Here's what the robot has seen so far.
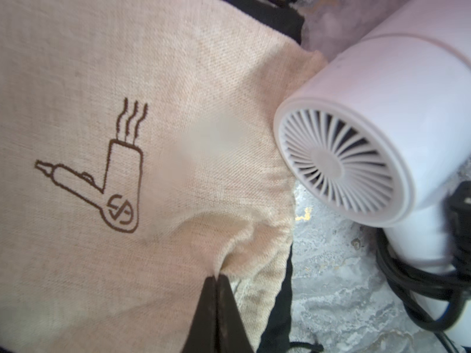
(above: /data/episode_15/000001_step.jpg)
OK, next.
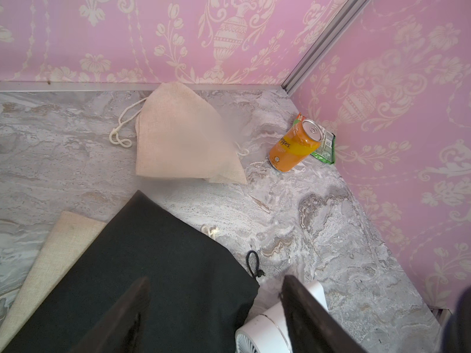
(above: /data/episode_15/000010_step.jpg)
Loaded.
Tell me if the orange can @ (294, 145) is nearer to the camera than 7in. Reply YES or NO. NO
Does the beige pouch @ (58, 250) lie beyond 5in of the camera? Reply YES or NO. YES
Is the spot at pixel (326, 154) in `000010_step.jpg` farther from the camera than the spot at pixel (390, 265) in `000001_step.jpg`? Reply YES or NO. YES
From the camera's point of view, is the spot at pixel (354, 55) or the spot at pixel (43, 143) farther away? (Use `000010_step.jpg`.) the spot at pixel (354, 55)
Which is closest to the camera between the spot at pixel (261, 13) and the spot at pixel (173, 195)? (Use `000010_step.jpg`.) the spot at pixel (173, 195)
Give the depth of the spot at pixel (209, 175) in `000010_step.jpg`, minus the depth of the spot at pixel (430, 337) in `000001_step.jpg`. 5.7in
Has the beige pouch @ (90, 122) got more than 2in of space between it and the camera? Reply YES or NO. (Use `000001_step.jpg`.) YES
